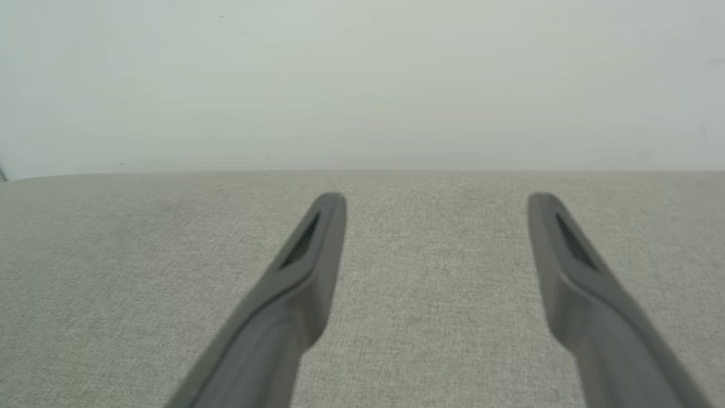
What distance separates the spot at pixel (x=181, y=302) from the camera (inches)?

about 15.0 in

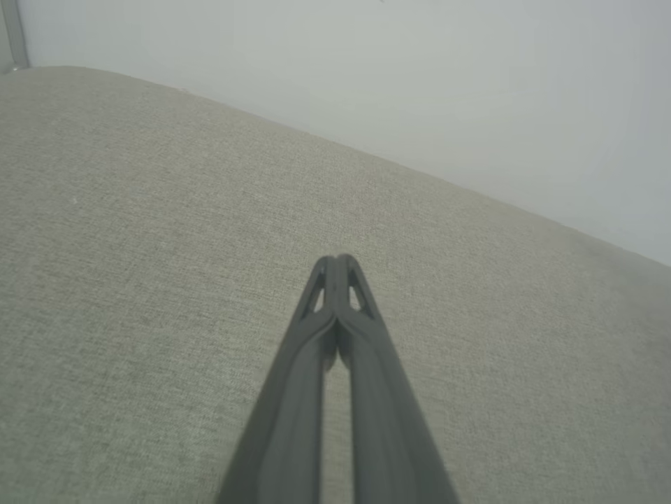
What distance separates the spot at pixel (x=444, y=168) from the camera (inches)?

about 25.1 in

